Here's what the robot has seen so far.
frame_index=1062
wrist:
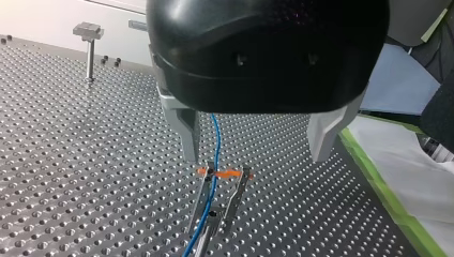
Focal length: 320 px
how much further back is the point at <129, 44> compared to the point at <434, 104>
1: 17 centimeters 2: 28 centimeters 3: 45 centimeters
2
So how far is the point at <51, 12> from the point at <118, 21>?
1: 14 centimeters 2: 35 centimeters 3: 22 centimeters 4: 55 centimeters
3
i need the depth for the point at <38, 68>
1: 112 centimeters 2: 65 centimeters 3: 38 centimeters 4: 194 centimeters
2
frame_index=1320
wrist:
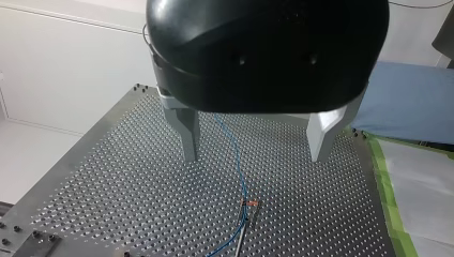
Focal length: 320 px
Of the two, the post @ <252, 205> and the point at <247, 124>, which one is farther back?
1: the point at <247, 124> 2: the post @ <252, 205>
1
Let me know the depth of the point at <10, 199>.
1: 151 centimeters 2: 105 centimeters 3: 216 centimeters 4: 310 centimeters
1
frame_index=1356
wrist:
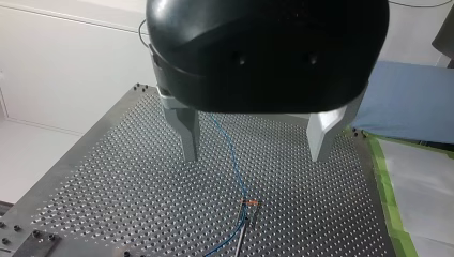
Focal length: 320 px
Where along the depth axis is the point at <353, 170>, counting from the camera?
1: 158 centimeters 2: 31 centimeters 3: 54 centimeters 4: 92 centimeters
4
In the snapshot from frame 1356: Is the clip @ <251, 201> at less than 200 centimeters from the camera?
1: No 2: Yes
2
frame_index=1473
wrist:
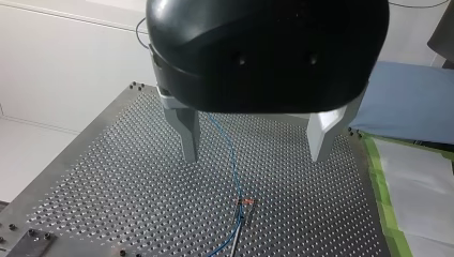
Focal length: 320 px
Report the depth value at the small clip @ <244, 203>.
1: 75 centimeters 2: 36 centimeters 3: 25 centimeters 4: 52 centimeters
1
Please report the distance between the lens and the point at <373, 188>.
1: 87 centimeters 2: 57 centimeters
1
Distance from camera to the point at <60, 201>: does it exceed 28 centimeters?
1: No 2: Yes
2
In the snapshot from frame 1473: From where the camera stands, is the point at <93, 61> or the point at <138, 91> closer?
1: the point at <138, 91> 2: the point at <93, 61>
1
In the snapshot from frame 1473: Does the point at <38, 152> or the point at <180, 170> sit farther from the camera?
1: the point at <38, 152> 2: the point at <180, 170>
1
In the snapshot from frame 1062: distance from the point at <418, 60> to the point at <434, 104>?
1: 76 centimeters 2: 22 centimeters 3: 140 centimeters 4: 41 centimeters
4
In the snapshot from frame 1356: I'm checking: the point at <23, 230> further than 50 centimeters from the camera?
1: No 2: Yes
2
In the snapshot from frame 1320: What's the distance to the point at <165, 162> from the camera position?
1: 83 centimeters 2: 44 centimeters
1
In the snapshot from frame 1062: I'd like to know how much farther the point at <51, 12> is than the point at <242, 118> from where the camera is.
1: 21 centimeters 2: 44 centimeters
2
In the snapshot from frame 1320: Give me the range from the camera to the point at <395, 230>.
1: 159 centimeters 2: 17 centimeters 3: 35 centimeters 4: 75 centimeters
4
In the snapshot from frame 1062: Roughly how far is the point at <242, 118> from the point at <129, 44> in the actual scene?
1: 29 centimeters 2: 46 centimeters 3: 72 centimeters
3
